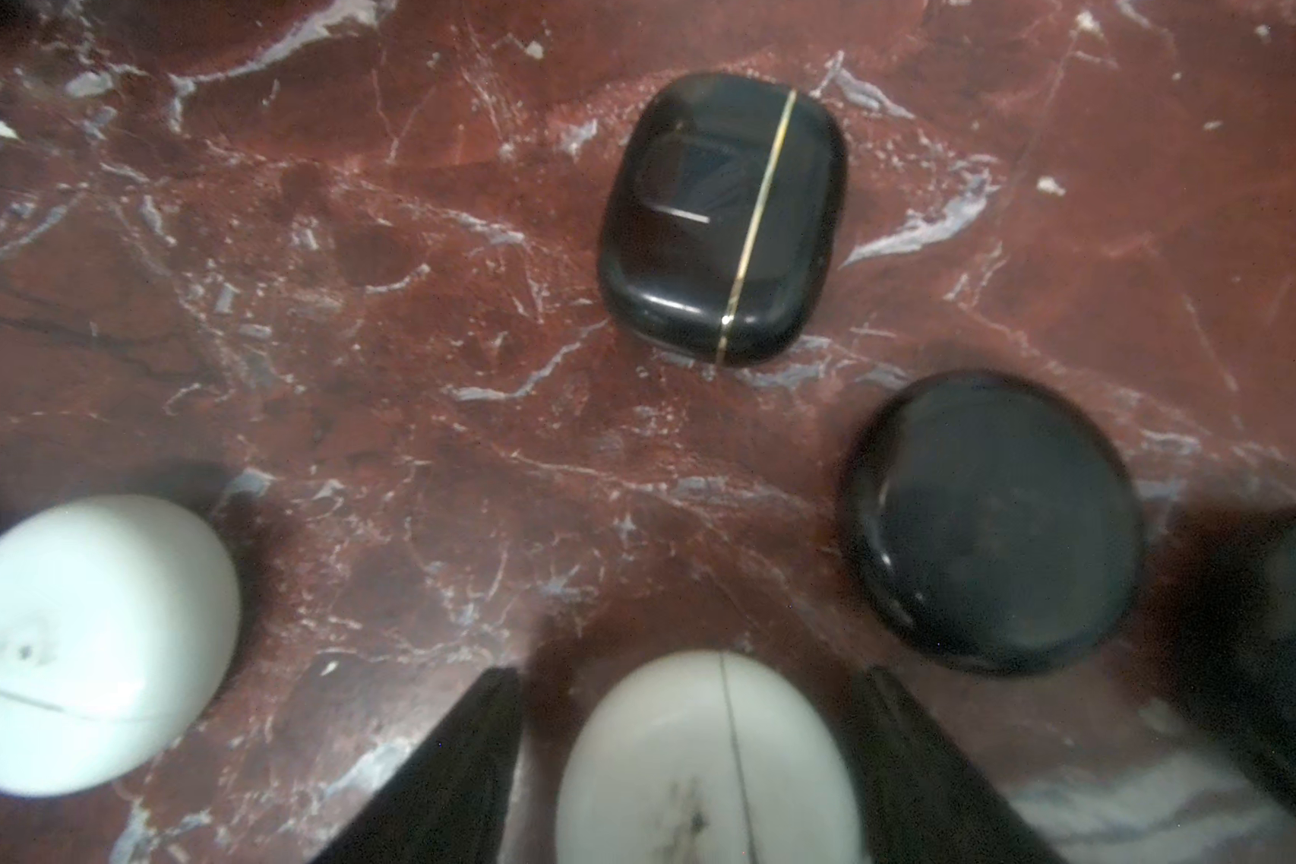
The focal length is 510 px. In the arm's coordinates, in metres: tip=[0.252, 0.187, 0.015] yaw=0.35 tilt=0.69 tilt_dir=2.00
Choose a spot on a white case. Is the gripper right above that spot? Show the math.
White case: pixel (710, 767)
Spot straight below the gripper: (683, 693)
Error right in the picture ≈ 0.005 m
Error up in the picture ≈ -0.005 m
Picture right, in the arm's axes = (cos(yaw), sin(yaw)) = (cos(0.35), sin(0.35)) = (0.939, 0.343)
Picture up, in the arm's axes = (-sin(yaw), cos(yaw)) = (-0.343, 0.939)
Move = error right × picture right + error up × picture up = 0.005 × (0.939, 0.343) + (-0.005) × (-0.343, 0.939) = (0.006, -0.003) m
Target = tip + move = (0.252, 0.187) + (0.006, -0.003) = (0.258, 0.184) m
Distance to move = √(0.006² + (-0.003)²) = 0.007 m
Lined up (within 0.02 m)? 0.007 < 0.02, so yes
